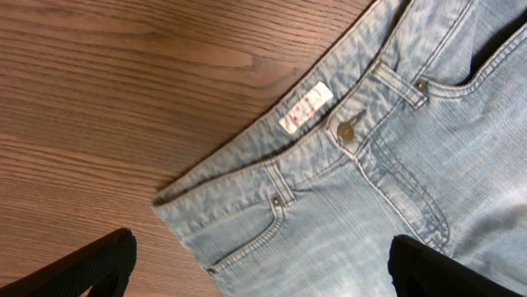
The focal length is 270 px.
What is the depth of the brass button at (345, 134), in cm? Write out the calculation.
Real span ≈ 2.0 cm
Endpoints: (345, 122), (345, 143)
Apparent span = 143 − 122 = 21 px
Distance = focal length × real span ÷ apparent span = 270 × 2.0 ÷ 21 = 25.7 cm
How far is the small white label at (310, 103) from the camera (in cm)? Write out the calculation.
Real span ≈ 5.2 cm
Endpoints: (284, 127), (327, 88)
Apparent span = √((327 − 284)² + (127 − 88)²) = 58 px
Distance = focal length × real span ÷ apparent span = 270 × 5.2 ÷ 58 = 24.2 cm
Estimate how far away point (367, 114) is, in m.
0.246
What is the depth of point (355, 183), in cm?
27.1
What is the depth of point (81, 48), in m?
0.218
